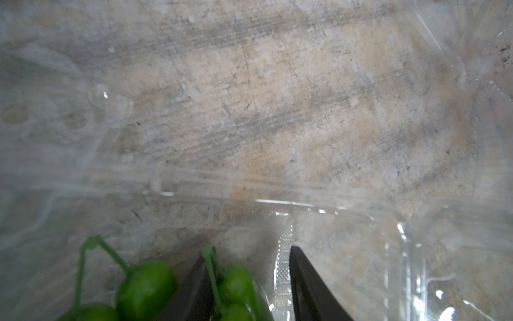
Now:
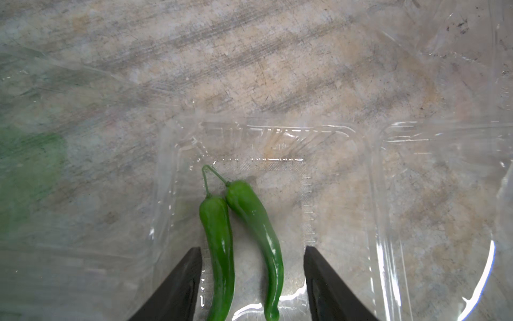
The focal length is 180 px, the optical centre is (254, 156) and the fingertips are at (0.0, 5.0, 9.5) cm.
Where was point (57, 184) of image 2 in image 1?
out of view
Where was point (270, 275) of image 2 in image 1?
out of view
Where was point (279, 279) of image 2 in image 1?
out of view
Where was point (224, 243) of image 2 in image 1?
out of view
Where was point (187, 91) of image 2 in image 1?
[108, 72]
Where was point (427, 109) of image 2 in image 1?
[454, 154]
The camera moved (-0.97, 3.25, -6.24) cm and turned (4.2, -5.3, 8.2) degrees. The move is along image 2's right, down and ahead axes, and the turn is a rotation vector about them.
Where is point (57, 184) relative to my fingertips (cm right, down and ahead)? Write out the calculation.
Match in image 1: out of view, so can't triangulate
Depth ~ 13.6 cm
Right of the camera = (x - centre x) * depth / focal length = (57 - 254) * 13.6 / 180 = -14.9 cm
Down from the camera = (y - centre y) * depth / focal length = (184 - 156) * 13.6 / 180 = 2.1 cm
From the fingertips = (right, down, depth) - fingertips = (-14.9, 2.1, 13.6) - (0.0, 5.0, 9.5) = (-14.9, -2.9, 4.1) cm
Would closing now pinch that exact spot? no
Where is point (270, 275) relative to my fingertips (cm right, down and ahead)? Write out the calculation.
Match in image 1: out of view, so can't triangulate
Depth ~ 13.0 cm
Right of the camera ~ 1.2 cm
Down from the camera ~ 8.0 cm
From the fingertips = (right, down, depth) - fingertips = (1.2, 8.0, 13.0) - (0.0, 5.0, 9.5) = (1.2, 3.0, 3.5) cm
Would closing now pinch that exact spot? no
